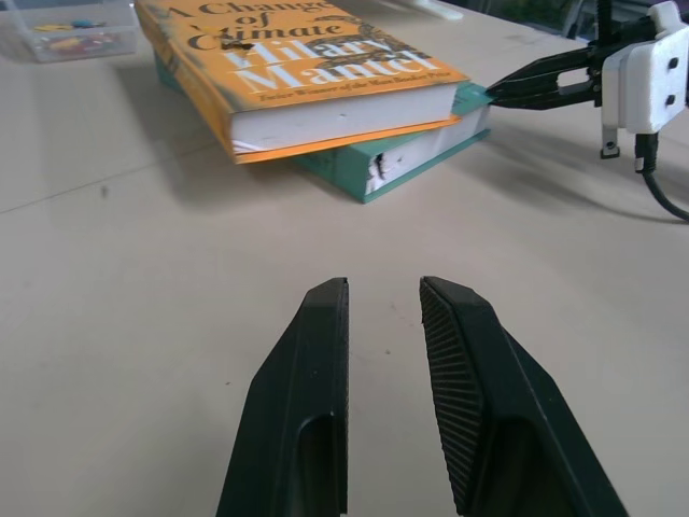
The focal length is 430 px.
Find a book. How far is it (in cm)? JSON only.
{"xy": [291, 78], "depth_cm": 22.8}
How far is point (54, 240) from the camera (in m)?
0.202
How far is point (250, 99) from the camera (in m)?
0.203
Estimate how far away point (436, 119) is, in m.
0.267
